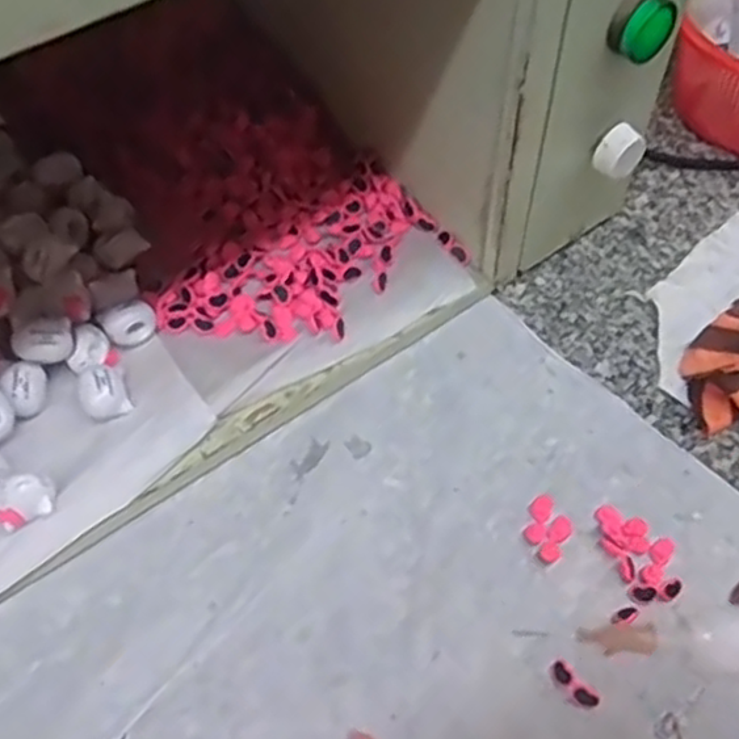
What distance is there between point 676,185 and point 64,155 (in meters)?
0.365

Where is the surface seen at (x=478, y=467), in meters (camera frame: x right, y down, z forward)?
(0.054, 0.049, 0.407)

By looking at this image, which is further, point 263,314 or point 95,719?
point 263,314

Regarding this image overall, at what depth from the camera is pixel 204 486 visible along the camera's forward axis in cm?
40.5

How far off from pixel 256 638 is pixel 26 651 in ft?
0.325

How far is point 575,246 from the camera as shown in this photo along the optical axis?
19.49 inches

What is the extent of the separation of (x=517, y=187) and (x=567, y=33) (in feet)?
0.240

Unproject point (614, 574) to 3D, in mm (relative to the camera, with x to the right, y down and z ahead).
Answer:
(113, 94, 372)

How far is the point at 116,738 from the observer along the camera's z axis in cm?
33.2

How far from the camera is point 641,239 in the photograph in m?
0.501

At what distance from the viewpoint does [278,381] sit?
0.420m

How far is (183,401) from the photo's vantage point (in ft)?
1.317

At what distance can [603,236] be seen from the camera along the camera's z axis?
1.655 feet

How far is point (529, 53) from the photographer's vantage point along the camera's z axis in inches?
13.92

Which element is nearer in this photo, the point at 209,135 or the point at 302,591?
the point at 302,591

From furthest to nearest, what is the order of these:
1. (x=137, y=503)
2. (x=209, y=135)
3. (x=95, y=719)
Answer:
(x=209, y=135), (x=137, y=503), (x=95, y=719)

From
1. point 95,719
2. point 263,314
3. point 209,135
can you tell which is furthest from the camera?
point 209,135

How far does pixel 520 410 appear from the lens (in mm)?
429

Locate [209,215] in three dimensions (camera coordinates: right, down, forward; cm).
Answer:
(-8.8, -8.4, 47.4)

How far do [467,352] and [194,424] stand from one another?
152 millimetres

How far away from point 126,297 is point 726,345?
312 millimetres

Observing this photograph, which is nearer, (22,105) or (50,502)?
(50,502)

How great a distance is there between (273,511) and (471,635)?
10.9cm
